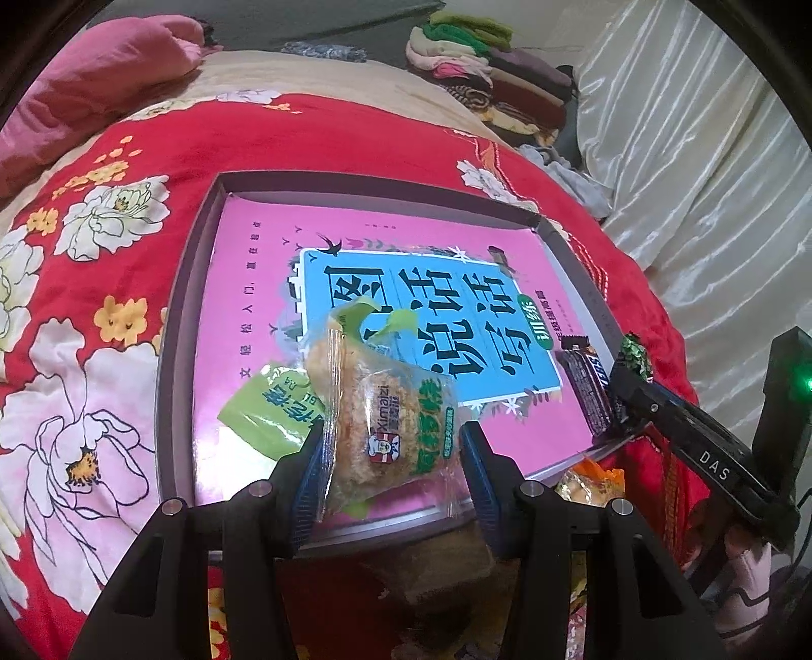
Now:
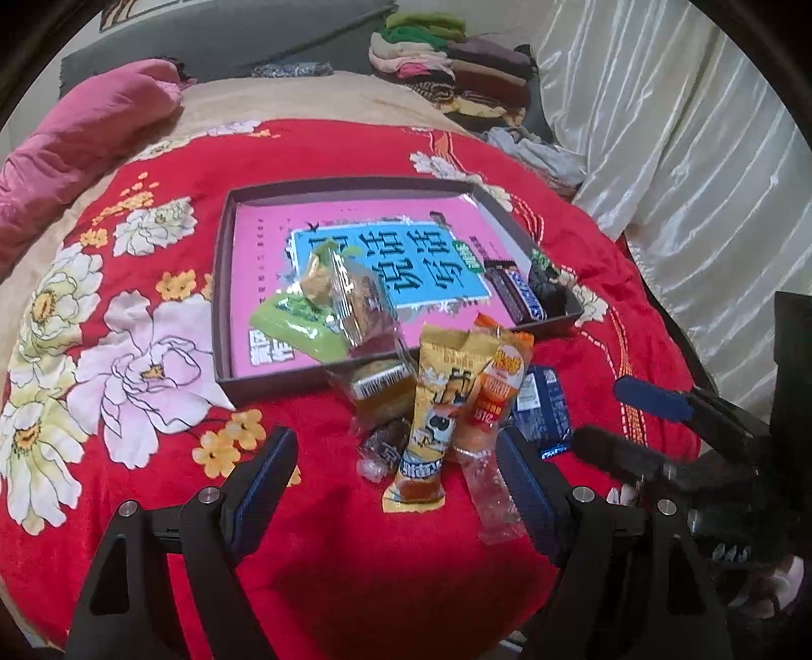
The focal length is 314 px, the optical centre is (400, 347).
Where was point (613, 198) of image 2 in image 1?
[636, 238]
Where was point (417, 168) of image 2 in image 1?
[466, 181]
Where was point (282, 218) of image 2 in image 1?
[290, 225]
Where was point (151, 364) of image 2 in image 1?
[84, 447]
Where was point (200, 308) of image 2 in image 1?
[148, 372]
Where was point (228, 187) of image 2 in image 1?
[222, 168]
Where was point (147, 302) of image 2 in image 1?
[82, 341]
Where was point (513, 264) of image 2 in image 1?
[588, 343]
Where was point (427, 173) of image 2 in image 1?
[479, 189]
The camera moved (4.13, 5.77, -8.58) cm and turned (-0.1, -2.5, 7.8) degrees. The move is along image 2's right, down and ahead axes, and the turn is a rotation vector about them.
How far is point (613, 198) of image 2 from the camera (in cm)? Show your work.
Match in image 1: (636, 238)
Lens distortion: too large to triangulate
Estimated depth ~ 110.1 cm
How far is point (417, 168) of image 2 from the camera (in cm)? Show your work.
Match in image 1: (466, 181)
Lens distortion: too large to triangulate
Estimated depth ~ 42.5 cm
